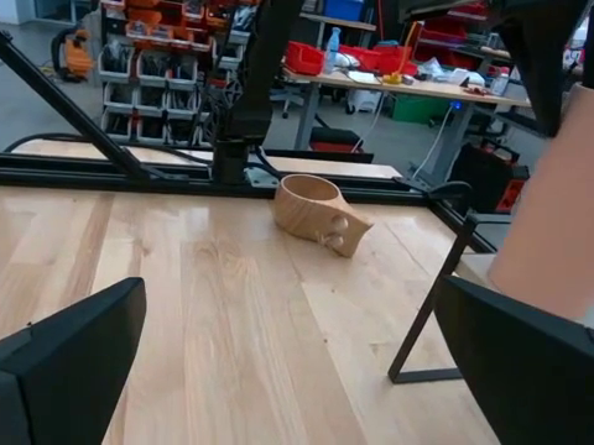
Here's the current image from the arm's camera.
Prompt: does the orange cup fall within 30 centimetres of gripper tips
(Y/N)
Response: Y

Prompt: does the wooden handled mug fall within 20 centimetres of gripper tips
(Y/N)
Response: N

